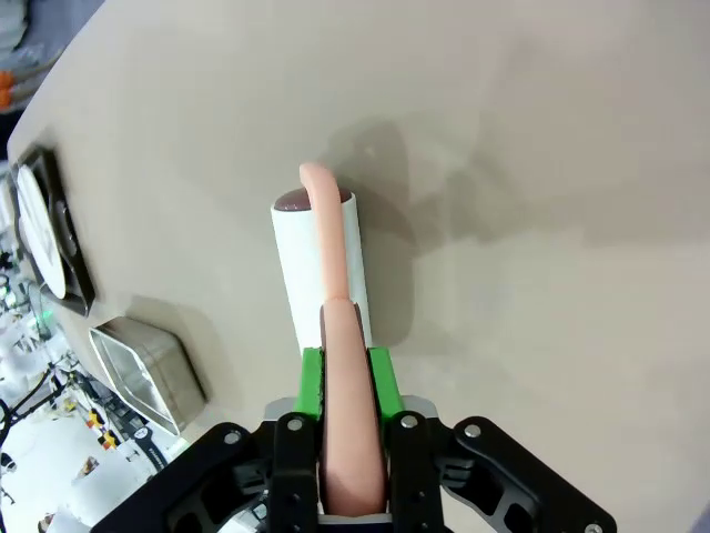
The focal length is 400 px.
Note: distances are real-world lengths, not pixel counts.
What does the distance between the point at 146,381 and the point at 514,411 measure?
50.0 centimetres

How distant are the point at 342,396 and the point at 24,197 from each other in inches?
30.47

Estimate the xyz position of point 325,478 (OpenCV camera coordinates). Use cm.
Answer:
(-0.9, 5.8, 10.5)

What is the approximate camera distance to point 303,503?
0.087m

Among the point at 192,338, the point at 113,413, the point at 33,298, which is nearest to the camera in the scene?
the point at 192,338

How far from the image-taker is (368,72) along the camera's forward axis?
0.615ft

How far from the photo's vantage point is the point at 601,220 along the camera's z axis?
15.8 centimetres

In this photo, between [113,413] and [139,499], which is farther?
[113,413]

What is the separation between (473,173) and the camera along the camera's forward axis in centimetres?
18.3

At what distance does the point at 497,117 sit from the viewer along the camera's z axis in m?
0.165

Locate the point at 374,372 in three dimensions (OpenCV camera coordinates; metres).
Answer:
(0.007, 0.036, 0.146)

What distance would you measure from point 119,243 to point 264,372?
0.240m

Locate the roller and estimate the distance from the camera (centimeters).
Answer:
(316,260), 20.4 centimeters

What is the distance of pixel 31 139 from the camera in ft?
1.660

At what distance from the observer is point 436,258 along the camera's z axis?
213mm

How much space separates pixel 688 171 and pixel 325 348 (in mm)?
173

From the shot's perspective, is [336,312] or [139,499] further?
[336,312]

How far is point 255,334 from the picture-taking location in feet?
1.091
